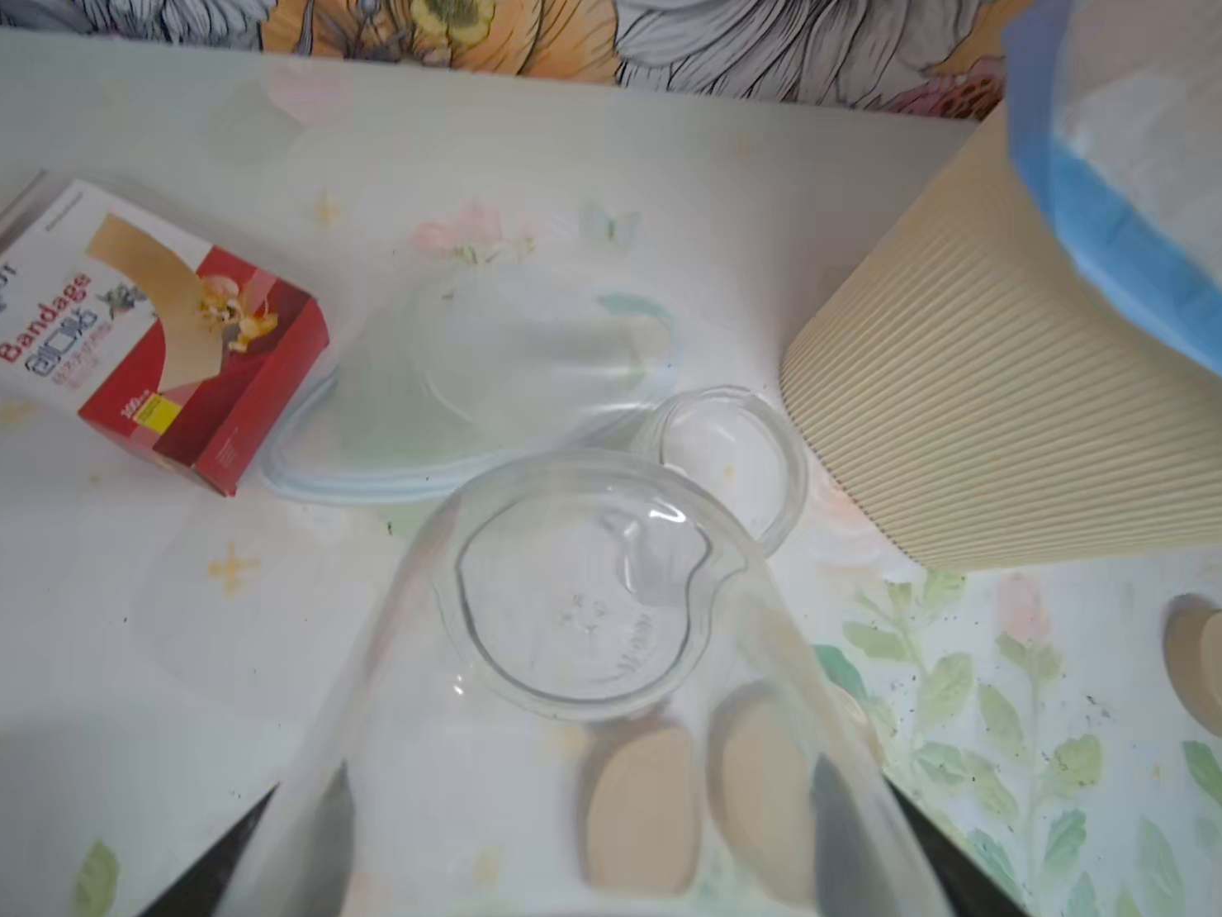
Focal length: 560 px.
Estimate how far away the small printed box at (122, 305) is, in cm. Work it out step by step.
Physical size ≈ 10.4 cm
Edges: (70, 412), (165, 220)
Size in the image = √((165 − 70)² + (412 − 220)²) = 214 px
Depth = focal length × physical size / size in the image = 560 × 10.4 / 214 = 27.2 cm
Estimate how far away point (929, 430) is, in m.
0.299
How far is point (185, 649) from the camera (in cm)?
27.0
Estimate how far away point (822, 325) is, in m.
0.347
